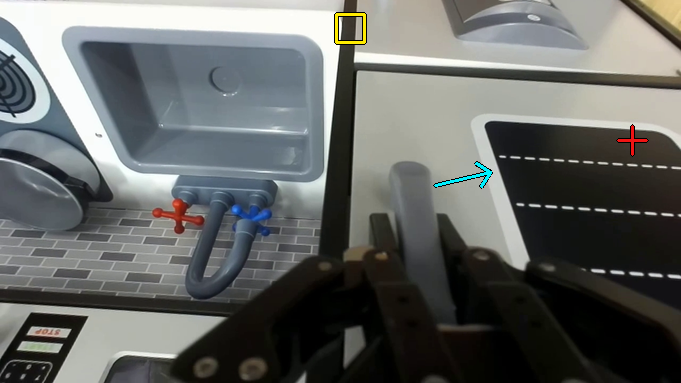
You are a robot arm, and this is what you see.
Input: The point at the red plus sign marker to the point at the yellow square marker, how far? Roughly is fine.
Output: approx. 23 cm
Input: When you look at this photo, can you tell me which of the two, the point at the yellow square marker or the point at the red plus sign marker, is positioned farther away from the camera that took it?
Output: the point at the yellow square marker
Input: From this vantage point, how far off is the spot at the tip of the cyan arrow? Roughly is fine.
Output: approx. 22 cm
